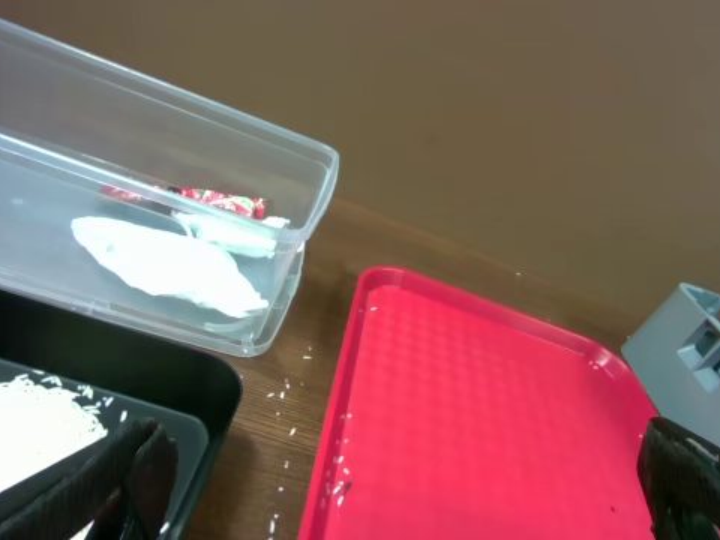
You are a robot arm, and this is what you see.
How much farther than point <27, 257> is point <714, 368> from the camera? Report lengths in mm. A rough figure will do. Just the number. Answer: 104
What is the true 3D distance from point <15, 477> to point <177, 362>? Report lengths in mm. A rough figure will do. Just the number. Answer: 82
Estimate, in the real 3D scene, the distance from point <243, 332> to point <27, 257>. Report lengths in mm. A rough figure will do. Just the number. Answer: 139
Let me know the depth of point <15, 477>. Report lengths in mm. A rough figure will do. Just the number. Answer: 230
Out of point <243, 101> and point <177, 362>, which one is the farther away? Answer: point <243, 101>
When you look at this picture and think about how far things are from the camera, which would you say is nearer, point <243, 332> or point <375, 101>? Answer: point <243, 332>
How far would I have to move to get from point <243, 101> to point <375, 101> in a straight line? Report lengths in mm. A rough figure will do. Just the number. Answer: 151
